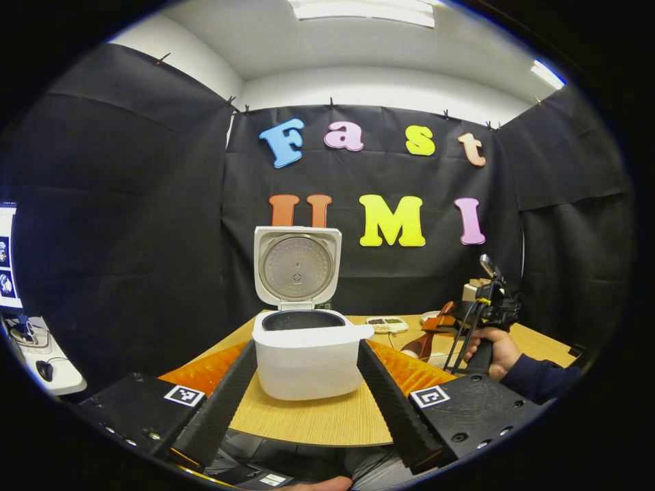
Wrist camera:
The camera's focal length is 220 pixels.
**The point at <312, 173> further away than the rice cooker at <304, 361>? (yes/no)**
Yes.

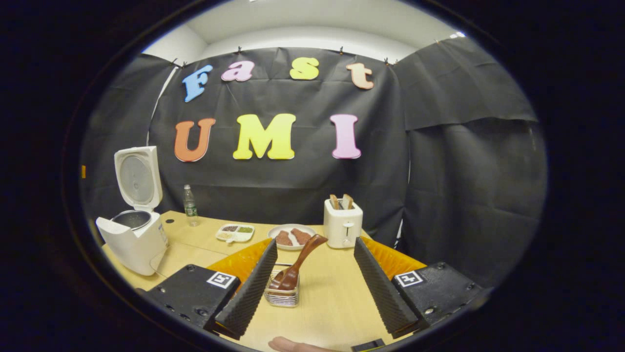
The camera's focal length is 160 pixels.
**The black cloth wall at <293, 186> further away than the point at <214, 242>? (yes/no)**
Yes.

